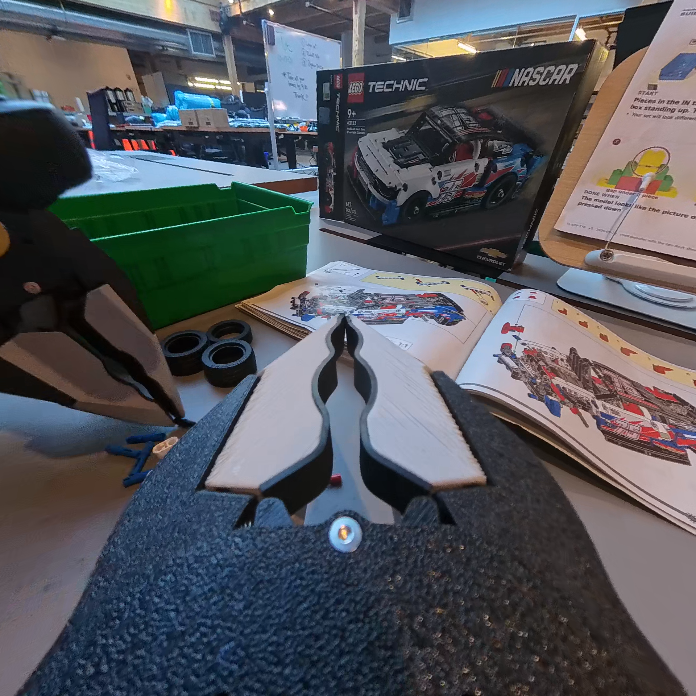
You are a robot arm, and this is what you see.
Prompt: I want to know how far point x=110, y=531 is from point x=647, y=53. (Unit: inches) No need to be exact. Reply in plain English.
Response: Around 25 inches.

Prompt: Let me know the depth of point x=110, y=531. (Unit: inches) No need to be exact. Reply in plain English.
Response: About 6 inches from the camera.

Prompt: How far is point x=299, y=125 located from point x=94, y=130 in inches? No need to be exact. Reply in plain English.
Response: Estimated: 75 inches.

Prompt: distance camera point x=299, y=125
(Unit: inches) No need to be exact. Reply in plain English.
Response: Somewhere near 128 inches.

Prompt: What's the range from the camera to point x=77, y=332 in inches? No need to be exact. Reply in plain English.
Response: 7 inches or so.

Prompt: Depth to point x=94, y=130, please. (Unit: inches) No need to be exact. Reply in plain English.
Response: The depth is 92 inches.

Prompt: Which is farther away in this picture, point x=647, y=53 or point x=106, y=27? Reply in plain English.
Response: Looks like point x=106, y=27.

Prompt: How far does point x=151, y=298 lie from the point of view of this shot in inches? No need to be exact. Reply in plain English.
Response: 12 inches or so.

